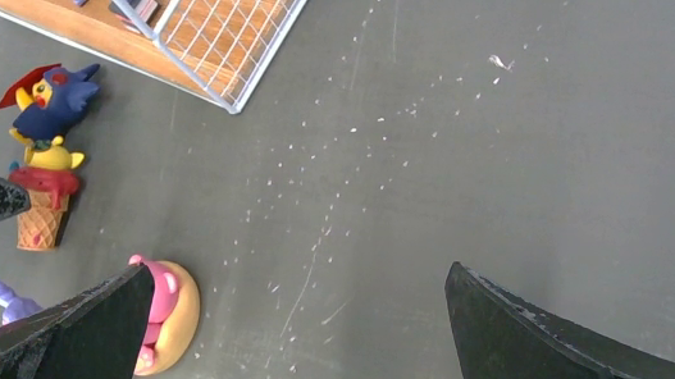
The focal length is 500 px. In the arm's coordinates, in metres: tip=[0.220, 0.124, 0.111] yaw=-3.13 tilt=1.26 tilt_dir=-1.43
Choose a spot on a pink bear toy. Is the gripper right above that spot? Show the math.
Pink bear toy: at (167, 287)
Where the gripper would land: (384, 323)
Gap right in the picture: about -0.107 m
Gap up in the picture: about 0.021 m
Picture right, in the arm's axes = (cos(yaw), sin(yaw)) = (cos(-3.13), sin(-3.13)) = (-1.000, -0.012)
Picture up, in the arm's axes = (-sin(yaw), cos(yaw)) = (0.012, -1.000)
Move = gap right * picture right + gap up * picture up = -0.107 * (-1.000, -0.012) + 0.021 * (0.012, -1.000) = (0.107, -0.020) m
Goal = tip + move = (0.220, 0.124) + (0.107, -0.020) = (0.327, 0.104) m
Length of the move = sqrt(0.107^2 + (-0.020)^2) = 0.109 m
Lined up (within 0.02 m)? 0.109 >= 0.02, so no
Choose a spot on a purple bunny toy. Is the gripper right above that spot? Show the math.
Purple bunny toy: at (1, 295)
Where the gripper would land: (384, 323)
Gap right in the picture: about -0.170 m
Gap up in the picture: about 0.013 m
Picture right, in the arm's axes = (cos(yaw), sin(yaw)) = (cos(-3.13), sin(-3.13)) = (-1.000, -0.012)
Picture up, in the arm's axes = (-sin(yaw), cos(yaw)) = (0.012, -1.000)
Move = gap right * picture right + gap up * picture up = -0.170 * (-1.000, -0.012) + 0.013 * (0.012, -1.000) = (0.170, -0.011) m
Goal = tip + move = (0.220, 0.124) + (0.170, -0.011) = (0.390, 0.113) m
Length of the move = sqrt(0.170^2 + (-0.011)^2) = 0.170 m
Lined up (within 0.02 m)? 0.170 >= 0.02, so no
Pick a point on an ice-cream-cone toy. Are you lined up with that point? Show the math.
Ice-cream-cone toy: at (50, 188)
Where the gripper would land: (384, 323)
Gap right in the picture: about -0.203 m
Gap up in the picture: about 0.090 m
Picture right, in the arm's axes = (cos(yaw), sin(yaw)) = (cos(-3.13), sin(-3.13)) = (-1.000, -0.012)
Picture up, in the arm's axes = (-sin(yaw), cos(yaw)) = (0.012, -1.000)
Move = gap right * picture right + gap up * picture up = -0.203 * (-1.000, -0.012) + 0.090 * (0.012, -1.000) = (0.204, -0.088) m
Goal = tip + move = (0.220, 0.124) + (0.204, -0.088) = (0.424, 0.036) m
Length of the move = sqrt(0.204^2 + (-0.088)^2) = 0.222 m
Lined up (within 0.02 m)? 0.222 >= 0.02, so no
